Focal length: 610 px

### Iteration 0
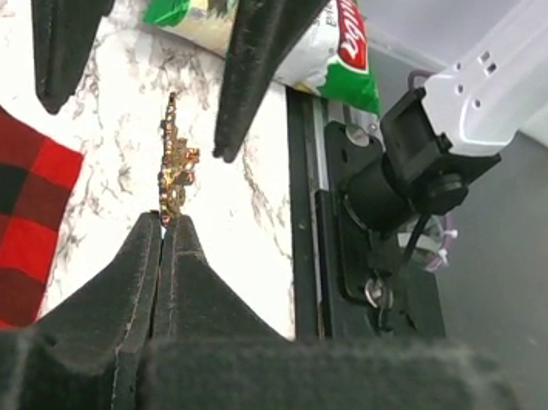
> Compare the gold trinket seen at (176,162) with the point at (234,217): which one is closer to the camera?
gold trinket seen at (176,162)
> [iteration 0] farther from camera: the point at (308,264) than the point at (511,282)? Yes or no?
No.
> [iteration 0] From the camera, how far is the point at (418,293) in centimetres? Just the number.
58.9

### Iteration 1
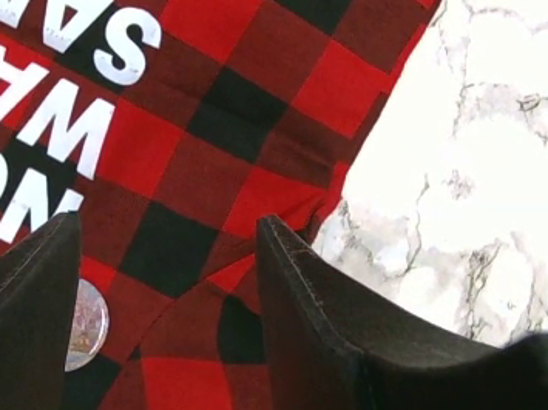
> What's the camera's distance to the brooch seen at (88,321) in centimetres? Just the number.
27.4
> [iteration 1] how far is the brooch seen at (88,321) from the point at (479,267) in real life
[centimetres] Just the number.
20.4
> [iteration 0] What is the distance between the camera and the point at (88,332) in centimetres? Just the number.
7.7
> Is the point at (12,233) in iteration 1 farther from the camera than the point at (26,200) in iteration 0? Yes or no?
No.
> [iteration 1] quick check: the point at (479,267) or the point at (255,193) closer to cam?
point at (255,193)
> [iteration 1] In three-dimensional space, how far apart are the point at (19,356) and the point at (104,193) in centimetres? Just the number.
19.6
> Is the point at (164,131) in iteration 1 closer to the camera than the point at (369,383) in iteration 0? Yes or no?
No.
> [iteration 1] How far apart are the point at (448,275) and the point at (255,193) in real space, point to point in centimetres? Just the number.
11.6
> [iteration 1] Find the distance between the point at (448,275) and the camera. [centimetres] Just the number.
33.5
